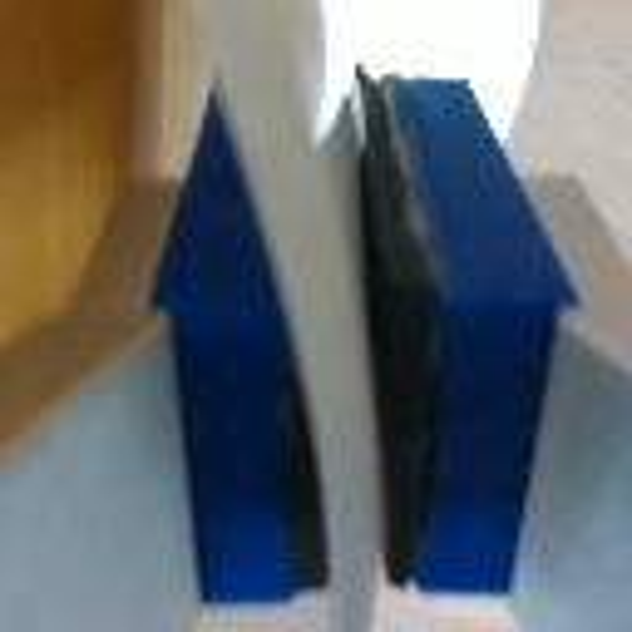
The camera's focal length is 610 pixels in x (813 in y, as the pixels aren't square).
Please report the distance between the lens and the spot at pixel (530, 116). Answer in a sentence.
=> As far as I can tell, the spot at pixel (530, 116) is 31.1 centimetres from the camera.
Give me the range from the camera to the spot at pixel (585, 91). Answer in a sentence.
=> Measured from the camera, the spot at pixel (585, 91) is 30.4 centimetres away.
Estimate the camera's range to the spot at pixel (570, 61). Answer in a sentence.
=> The range from the camera to the spot at pixel (570, 61) is 30.1 centimetres.
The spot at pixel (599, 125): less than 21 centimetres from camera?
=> Nope
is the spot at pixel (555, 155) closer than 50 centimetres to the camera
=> Yep
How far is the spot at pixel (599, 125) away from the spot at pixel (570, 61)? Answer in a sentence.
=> The distance separating the spot at pixel (599, 125) and the spot at pixel (570, 61) is roughly 2.9 centimetres.
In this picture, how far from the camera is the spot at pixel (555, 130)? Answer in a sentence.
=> The camera's distance to the spot at pixel (555, 130) comes out to 30.9 centimetres.
